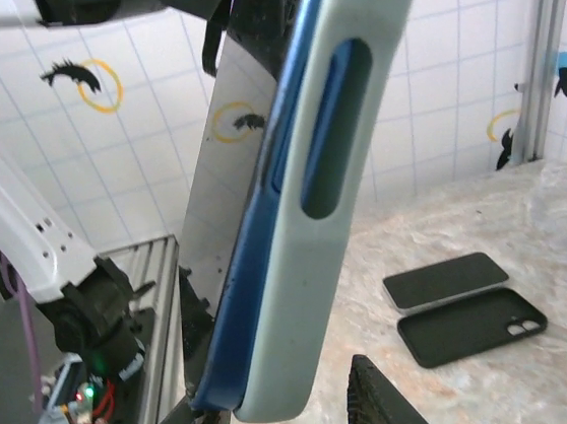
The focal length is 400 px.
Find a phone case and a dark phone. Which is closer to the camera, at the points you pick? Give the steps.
Phone case: at (465, 328), depth: about 44.5 cm
Dark phone: at (432, 285), depth: about 50.6 cm
Compare the depths: 44.5 < 50.6
Closer: phone case
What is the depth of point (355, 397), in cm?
8.4
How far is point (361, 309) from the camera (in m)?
0.509
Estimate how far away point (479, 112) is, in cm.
75.4
